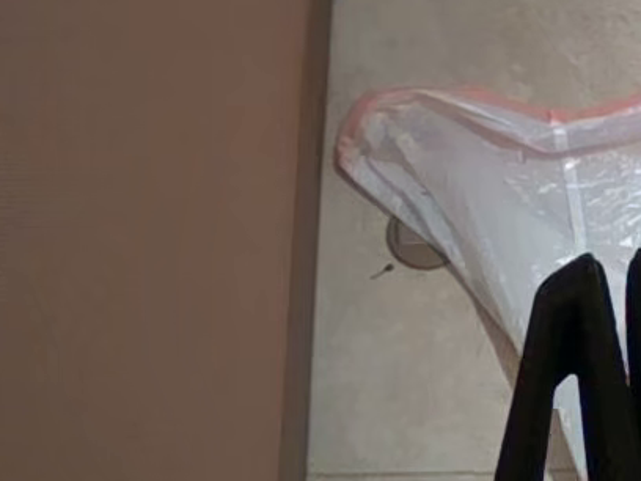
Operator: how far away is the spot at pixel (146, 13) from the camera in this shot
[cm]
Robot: 46.2
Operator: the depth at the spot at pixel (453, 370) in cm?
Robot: 71.2
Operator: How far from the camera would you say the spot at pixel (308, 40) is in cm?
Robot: 79.5
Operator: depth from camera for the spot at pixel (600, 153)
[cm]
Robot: 75.1
